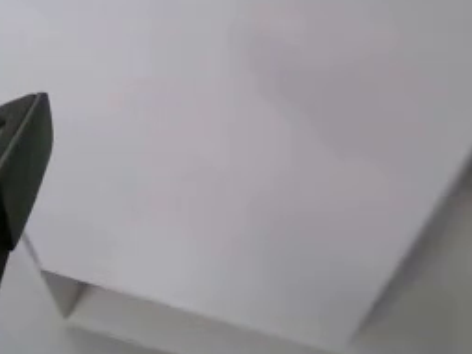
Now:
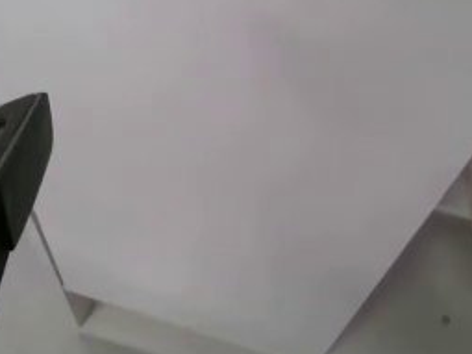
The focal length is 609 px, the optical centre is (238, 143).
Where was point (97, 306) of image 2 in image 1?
[85, 292]
